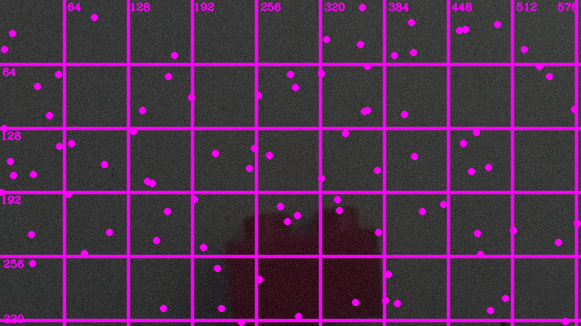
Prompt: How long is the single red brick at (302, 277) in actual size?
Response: approximately 1.2 inches

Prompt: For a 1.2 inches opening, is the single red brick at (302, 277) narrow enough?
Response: yep

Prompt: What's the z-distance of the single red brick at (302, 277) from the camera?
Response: approximately 4.5 inches

